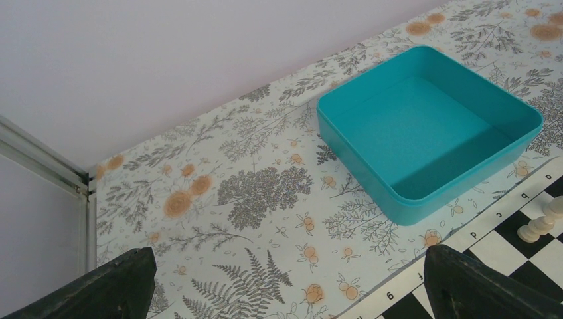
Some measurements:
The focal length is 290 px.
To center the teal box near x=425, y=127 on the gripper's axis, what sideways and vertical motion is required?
It's 18.5 cm to the right and 5.3 cm down in the gripper's frame.

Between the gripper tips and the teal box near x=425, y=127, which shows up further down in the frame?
In the frame, the gripper tips appear further down.

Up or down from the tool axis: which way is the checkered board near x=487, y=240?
The gripper should go down.

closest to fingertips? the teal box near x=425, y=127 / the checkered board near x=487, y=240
The checkered board sits closer.

